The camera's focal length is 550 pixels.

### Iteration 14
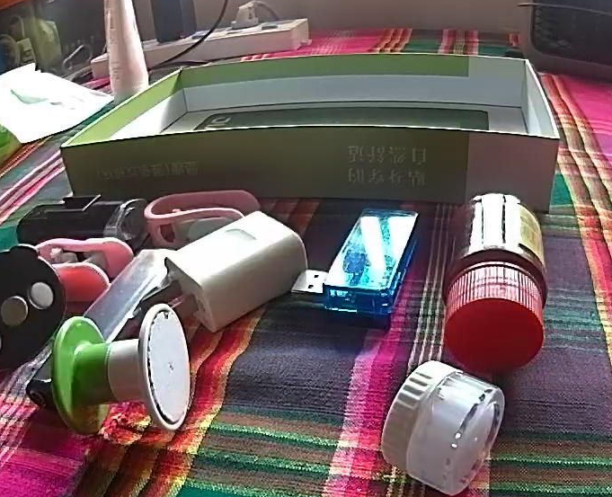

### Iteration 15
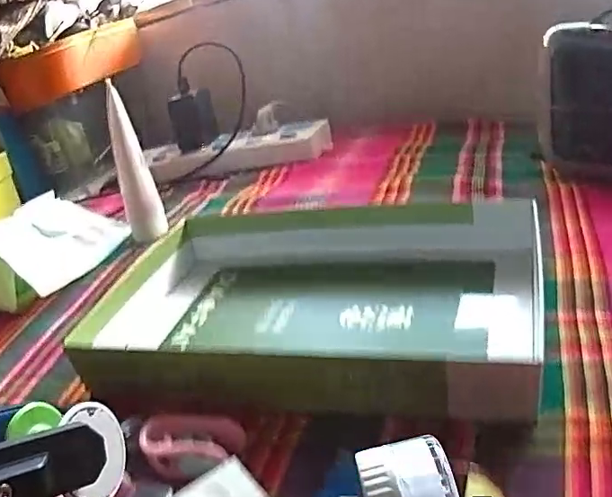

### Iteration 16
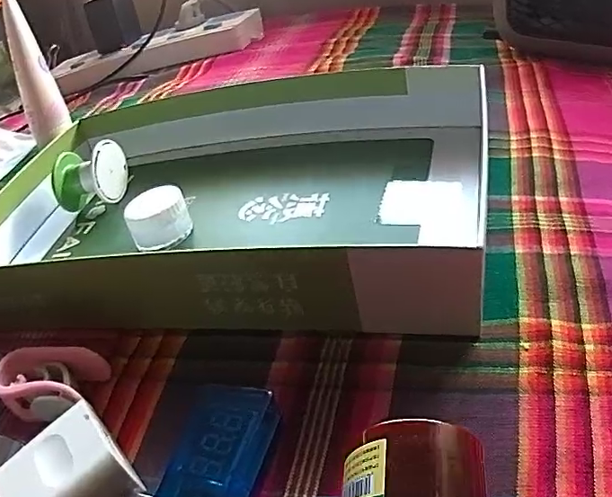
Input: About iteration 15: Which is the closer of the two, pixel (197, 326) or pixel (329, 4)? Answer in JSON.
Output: {"value": "pixel (197, 326)"}

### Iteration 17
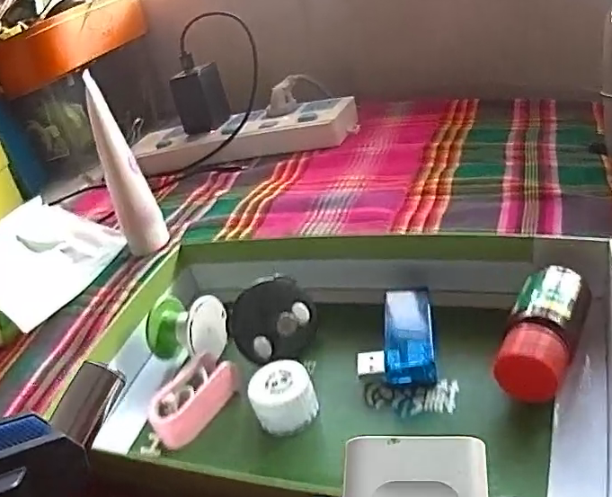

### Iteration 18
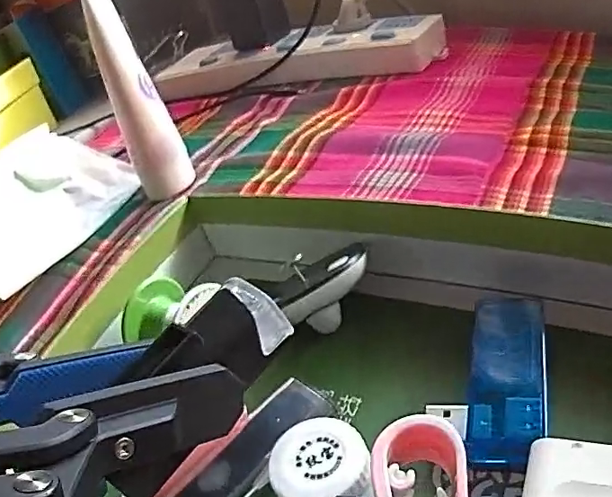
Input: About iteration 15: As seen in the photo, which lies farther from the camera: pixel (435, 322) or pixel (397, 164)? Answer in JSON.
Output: {"value": "pixel (397, 164)"}
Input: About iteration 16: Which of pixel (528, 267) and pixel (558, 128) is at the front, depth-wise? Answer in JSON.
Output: {"value": "pixel (528, 267)"}
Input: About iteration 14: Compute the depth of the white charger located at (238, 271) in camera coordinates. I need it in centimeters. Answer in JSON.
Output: {"value_cm": 17.8}
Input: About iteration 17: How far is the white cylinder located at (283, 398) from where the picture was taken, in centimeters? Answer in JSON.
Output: {"value_cm": 22.0}
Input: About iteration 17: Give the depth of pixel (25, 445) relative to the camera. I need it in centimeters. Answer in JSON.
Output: {"value_cm": 13.1}
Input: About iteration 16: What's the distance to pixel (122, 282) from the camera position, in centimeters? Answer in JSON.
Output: {"value_cm": 18.5}
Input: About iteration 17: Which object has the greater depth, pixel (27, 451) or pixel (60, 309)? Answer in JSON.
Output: {"value": "pixel (60, 309)"}
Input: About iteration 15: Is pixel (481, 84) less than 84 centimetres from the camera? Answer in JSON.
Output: {"value": true}
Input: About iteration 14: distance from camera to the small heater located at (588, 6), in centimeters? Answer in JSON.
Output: {"value_cm": 40.4}
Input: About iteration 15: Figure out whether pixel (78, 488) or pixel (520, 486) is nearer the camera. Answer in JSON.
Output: {"value": "pixel (78, 488)"}
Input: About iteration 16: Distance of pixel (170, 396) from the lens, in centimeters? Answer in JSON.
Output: {"value_cm": 17.3}
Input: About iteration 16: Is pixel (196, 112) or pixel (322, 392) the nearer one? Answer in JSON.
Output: {"value": "pixel (322, 392)"}
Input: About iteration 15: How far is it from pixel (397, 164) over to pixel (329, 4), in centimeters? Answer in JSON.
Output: {"value_cm": 28.5}
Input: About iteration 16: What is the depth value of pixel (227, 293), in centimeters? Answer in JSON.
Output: {"value_cm": 17.7}
